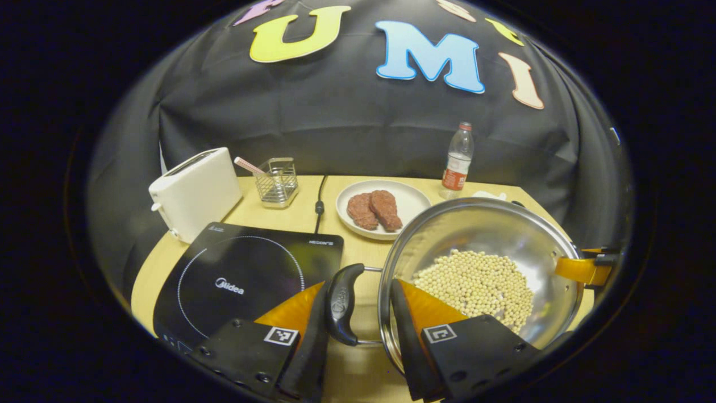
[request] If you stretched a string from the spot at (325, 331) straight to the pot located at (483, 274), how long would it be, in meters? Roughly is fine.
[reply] ~0.22 meters
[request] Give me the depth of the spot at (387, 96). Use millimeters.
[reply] Maybe 412 millimeters.
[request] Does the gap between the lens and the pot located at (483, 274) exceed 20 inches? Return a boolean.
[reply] False
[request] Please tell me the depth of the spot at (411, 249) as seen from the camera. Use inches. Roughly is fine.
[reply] It's about 7 inches away.
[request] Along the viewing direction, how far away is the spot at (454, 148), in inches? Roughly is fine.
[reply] The camera is 15 inches from the spot at (454, 148).
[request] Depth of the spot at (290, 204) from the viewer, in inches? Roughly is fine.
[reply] Maybe 17 inches.
